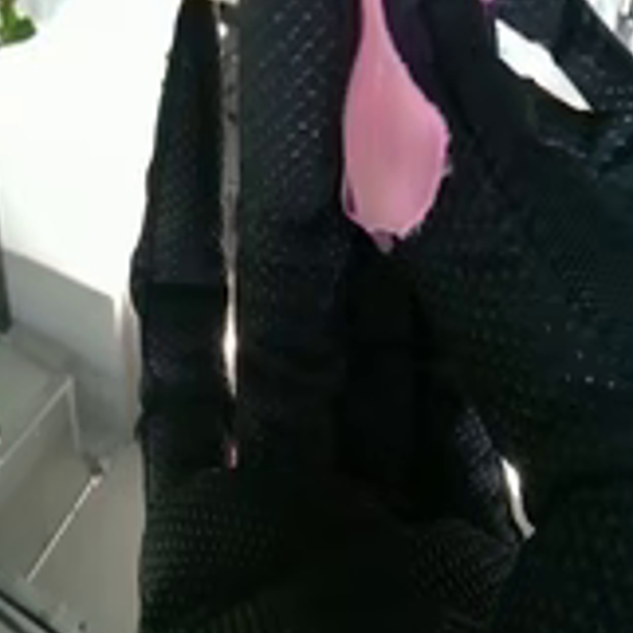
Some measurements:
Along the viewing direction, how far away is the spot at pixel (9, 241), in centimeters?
317.5 centimeters
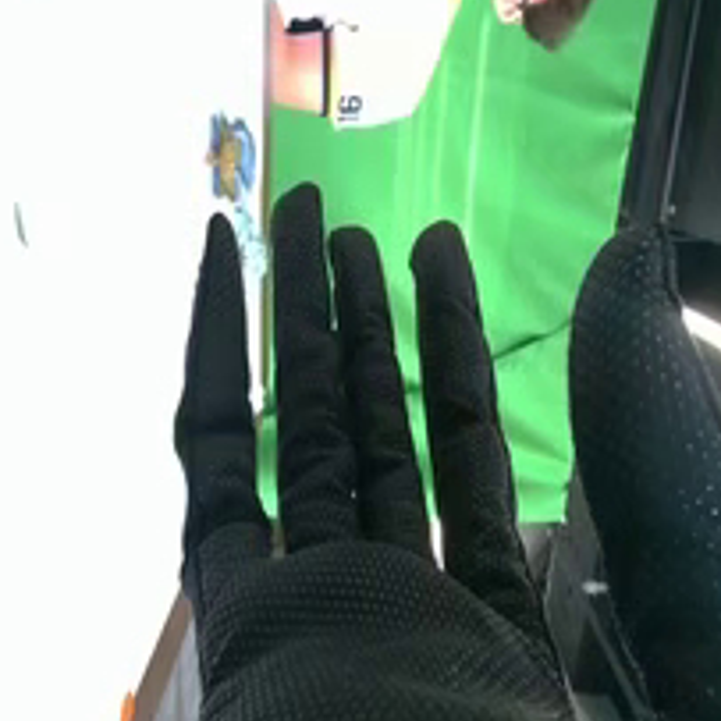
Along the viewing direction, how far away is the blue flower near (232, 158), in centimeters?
31.4 centimeters
